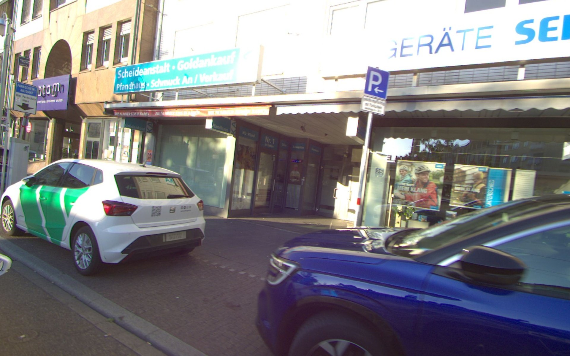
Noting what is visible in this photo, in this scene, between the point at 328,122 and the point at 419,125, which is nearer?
the point at 419,125

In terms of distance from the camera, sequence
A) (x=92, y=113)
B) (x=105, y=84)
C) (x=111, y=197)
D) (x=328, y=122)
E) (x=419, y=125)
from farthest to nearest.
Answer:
(x=92, y=113), (x=105, y=84), (x=328, y=122), (x=419, y=125), (x=111, y=197)

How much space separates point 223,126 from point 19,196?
4706 millimetres

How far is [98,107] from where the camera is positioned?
12440mm

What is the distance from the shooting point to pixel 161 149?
11.2m

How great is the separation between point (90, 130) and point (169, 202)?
1219 cm

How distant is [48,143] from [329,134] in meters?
16.4

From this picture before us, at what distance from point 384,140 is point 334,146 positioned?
17.4 feet

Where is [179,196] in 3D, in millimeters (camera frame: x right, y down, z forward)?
(-1579, 152, 4314)

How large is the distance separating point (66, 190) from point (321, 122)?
19.1 ft

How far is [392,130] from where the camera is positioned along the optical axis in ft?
22.1

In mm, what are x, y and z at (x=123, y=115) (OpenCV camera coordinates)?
(-5363, -2243, 9669)

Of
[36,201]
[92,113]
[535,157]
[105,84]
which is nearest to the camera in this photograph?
[36,201]

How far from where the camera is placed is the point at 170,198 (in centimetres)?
415

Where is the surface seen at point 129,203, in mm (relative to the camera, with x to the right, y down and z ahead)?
(-1987, 207, 3704)

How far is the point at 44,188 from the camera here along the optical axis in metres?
4.44

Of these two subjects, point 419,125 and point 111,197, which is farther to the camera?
point 419,125

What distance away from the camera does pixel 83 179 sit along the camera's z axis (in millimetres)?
3968

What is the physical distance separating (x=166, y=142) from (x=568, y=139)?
11.6m

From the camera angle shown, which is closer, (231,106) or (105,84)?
(231,106)

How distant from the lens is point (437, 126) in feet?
19.9

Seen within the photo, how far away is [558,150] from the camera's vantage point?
24.3ft

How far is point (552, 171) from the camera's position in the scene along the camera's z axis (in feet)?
26.4
